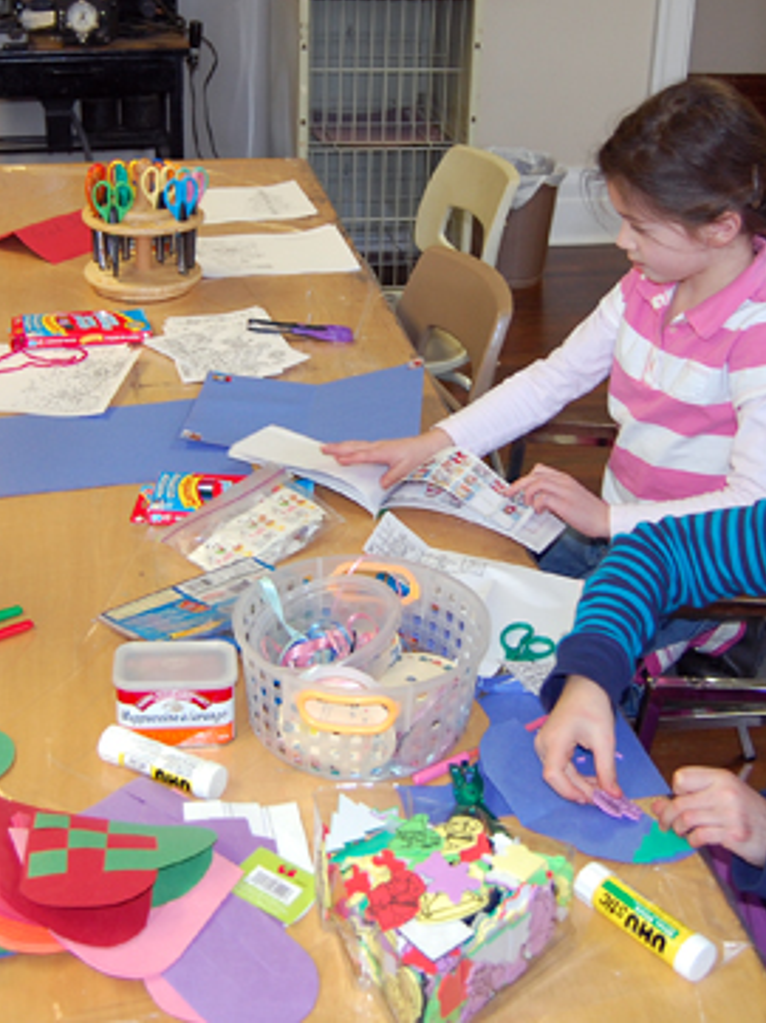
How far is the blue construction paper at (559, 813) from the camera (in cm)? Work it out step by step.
Edge pixels: (487, 730), (693, 851)
Actual size ≈ 18.4 cm
Apparent size = √((693 − 487)² + (851 − 730)²) = 239 px
Focal length ≈ 1300 px
Depth = focal length × actual size ÷ apparent size = 1300 × 18.4 ÷ 239 = 100.1 cm
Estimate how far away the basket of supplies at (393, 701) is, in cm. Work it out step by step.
Edge pixels: (234, 638), (491, 638)
Actual size ≈ 21.1 cm
Apparent size = 491 − 234 = 257 px
Depth = focal length × actual size ÷ apparent size = 1300 × 21.1 ÷ 257 = 106.7 cm
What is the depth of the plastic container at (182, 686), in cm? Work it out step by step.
Edge pixels: (111, 680), (237, 680)
Actual size ≈ 10.1 cm
Apparent size = 237 − 111 = 126 px
Depth = focal length × actual size ÷ apparent size = 1300 × 10.1 ÷ 126 = 104.2 cm
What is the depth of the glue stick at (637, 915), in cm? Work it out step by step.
Edge pixels: (580, 870), (712, 970)
Actual size ≈ 11.2 cm
Apparent size = √((712 − 580)² + (970 − 870)²) = 166 px
Depth = focal length × actual size ÷ apparent size = 1300 × 11.2 ÷ 166 = 87.7 cm
